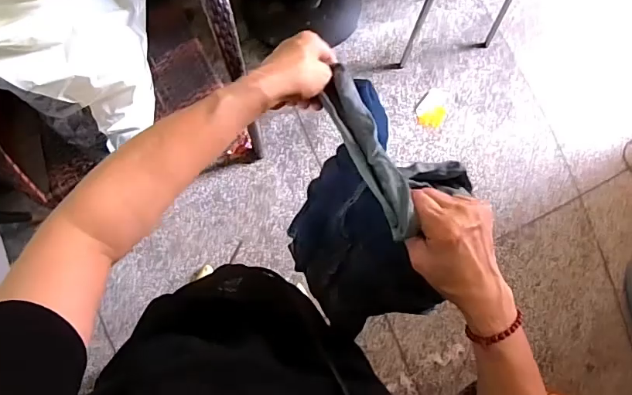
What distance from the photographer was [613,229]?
4.801ft

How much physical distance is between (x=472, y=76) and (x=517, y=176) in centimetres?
36.7

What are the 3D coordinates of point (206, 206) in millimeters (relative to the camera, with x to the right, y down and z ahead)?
(-319, 27, 1361)

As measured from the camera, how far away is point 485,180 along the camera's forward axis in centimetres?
141.5

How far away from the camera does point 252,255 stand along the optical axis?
4.518 ft

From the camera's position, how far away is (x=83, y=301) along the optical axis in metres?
0.279

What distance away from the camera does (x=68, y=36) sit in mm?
611

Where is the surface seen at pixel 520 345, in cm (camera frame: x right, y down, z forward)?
(17.4, 12.7, 36.8)

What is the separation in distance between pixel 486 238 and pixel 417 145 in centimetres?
109.4

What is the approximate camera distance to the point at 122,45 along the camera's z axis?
79.4 cm

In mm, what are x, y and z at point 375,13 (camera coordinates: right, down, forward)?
(201, -628, 1533)

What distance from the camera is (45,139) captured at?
3.194ft

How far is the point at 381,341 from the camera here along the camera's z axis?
1.356 m

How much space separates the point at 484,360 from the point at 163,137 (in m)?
0.317

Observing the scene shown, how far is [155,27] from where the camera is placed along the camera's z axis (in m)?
1.051
